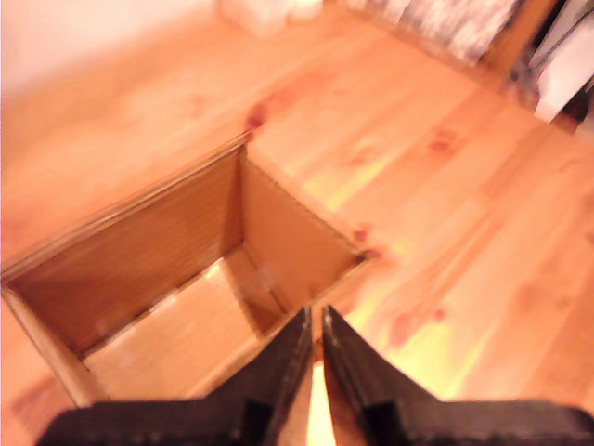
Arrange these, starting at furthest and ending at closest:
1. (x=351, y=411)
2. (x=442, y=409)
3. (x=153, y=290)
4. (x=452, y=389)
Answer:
(x=452, y=389) → (x=153, y=290) → (x=351, y=411) → (x=442, y=409)

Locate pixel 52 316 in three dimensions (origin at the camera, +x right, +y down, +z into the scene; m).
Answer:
(-0.150, 0.055, 0.256)

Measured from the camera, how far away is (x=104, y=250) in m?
0.249

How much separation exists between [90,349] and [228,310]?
4.31 inches

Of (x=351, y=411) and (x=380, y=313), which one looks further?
(x=380, y=313)

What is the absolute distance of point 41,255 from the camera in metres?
0.219

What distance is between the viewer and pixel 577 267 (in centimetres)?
45.7

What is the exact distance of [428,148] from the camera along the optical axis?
0.558 metres

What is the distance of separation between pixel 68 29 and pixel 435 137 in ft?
1.572

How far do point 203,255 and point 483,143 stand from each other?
1.404ft

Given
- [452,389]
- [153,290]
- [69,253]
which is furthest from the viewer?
[452,389]

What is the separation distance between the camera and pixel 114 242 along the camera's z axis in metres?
0.250

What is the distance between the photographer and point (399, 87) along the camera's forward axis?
25.14 inches

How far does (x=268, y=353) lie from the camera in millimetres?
96

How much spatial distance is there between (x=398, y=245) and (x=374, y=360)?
0.375m

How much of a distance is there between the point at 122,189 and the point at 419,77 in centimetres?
46.9

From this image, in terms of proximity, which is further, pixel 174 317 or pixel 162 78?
pixel 162 78

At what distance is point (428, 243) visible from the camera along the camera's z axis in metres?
0.459

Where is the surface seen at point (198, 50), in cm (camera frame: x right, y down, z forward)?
(-15.8, -27.3, 65.2)

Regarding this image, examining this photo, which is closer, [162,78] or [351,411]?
[351,411]

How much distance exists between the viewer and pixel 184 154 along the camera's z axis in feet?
1.678

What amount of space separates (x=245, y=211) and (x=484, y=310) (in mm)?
263

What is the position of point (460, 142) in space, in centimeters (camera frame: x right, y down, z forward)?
(21.8, -11.4, 57.0)
